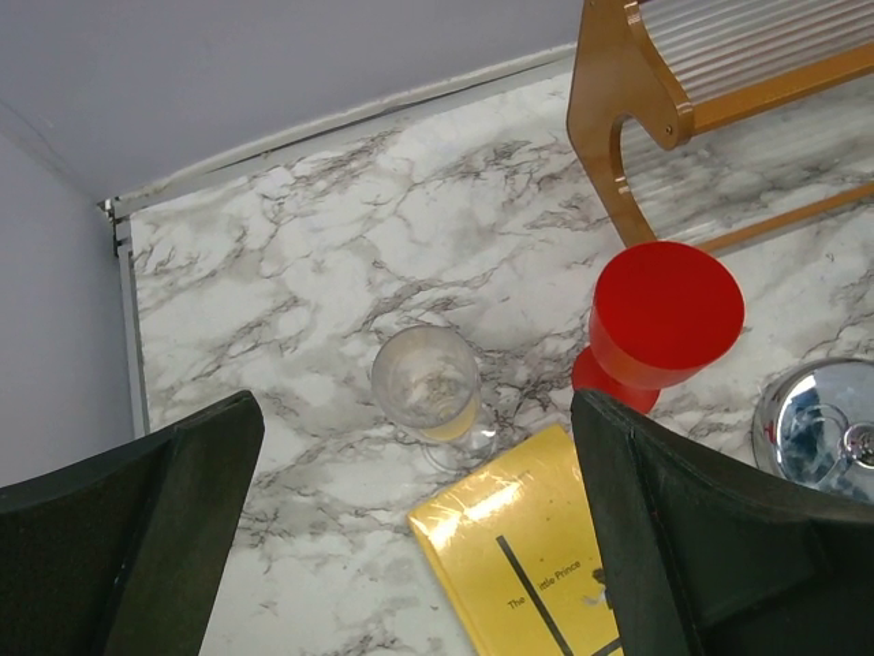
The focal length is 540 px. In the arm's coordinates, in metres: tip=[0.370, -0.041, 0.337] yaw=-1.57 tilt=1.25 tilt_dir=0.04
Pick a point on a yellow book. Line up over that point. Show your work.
Yellow book: at (534, 548)
Where the gripper would land: (473, 496)
Offset right in the picture: about 0.047 m
Offset up in the picture: about -0.040 m
Picture right, in the arm's axes = (cos(yaw), sin(yaw)) = (cos(-1.57), sin(-1.57)) = (0.001, -1.000)
Picture up, in the arm's axes = (-sin(yaw), cos(yaw)) = (1.000, 0.001)
Move = offset right * picture right + offset up * picture up = 0.047 * (0.001, -1.000) + (-0.040) * (1.000, 0.001) = (-0.040, -0.047) m
Goal = tip + move = (0.370, -0.041) + (-0.040, -0.047) = (0.330, -0.088) m
Length of the move = sqrt((-0.040)^2 + (-0.047)^2) = 0.062 m
Already lined up (within 0.02 m)? 0.062 >= 0.02, so no
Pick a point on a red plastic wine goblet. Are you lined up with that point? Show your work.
Red plastic wine goblet: at (665, 321)
Where the gripper would land: (473, 496)
Offset right in the picture: about 0.122 m
Offset up in the picture: about 0.083 m
Picture right, in the arm's axes = (cos(yaw), sin(yaw)) = (cos(-1.57), sin(-1.57)) = (0.001, -1.000)
Picture up, in the arm's axes = (-sin(yaw), cos(yaw)) = (1.000, 0.001)
Move = offset right * picture right + offset up * picture up = 0.122 * (0.001, -1.000) + 0.083 * (1.000, 0.001) = (0.083, -0.122) m
Goal = tip + move = (0.370, -0.041) + (0.083, -0.122) = (0.453, -0.163) m
Length of the move = sqrt(0.083^2 + (-0.122)^2) = 0.148 m
Lined up (within 0.02 m)? 0.148 >= 0.02, so no
